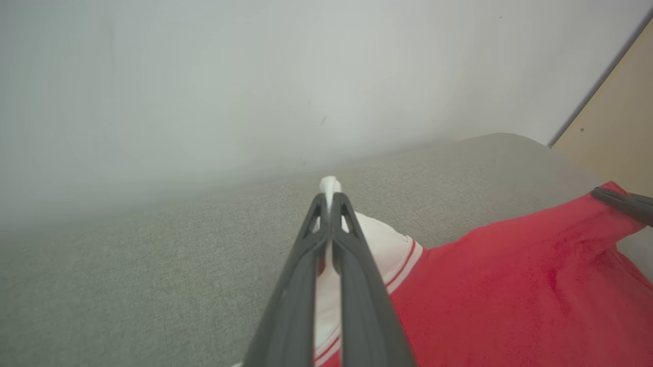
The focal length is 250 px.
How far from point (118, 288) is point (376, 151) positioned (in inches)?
18.90

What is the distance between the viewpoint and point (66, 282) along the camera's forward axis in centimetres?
17.5

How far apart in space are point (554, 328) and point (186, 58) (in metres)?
0.49

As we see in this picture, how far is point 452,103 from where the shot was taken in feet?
1.85

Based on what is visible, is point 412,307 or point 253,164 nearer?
point 412,307

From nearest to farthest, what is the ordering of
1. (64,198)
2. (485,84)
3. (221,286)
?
(221,286) < (64,198) < (485,84)

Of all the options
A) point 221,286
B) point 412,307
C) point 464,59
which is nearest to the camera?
point 221,286

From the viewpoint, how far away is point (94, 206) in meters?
0.33

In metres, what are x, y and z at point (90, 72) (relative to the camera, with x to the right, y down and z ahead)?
(-0.258, -0.132, 0.246)

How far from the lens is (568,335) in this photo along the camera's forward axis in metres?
0.22

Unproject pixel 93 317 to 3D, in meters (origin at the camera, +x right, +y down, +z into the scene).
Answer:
(-0.165, 0.086, 0.159)

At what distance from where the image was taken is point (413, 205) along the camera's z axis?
335 millimetres

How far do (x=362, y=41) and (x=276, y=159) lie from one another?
0.771ft

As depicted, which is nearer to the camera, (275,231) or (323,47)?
(275,231)

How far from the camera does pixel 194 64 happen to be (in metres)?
0.29

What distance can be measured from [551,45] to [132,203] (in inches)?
39.64

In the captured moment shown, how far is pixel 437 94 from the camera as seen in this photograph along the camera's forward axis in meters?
0.52

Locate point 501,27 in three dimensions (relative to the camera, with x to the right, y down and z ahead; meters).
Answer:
(0.361, -0.353, 0.493)

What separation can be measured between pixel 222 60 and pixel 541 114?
1.03 meters

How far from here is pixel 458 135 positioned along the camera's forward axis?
659 mm

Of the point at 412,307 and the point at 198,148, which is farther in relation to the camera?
the point at 198,148

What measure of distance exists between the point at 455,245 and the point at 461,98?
43.7 cm

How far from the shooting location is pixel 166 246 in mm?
216
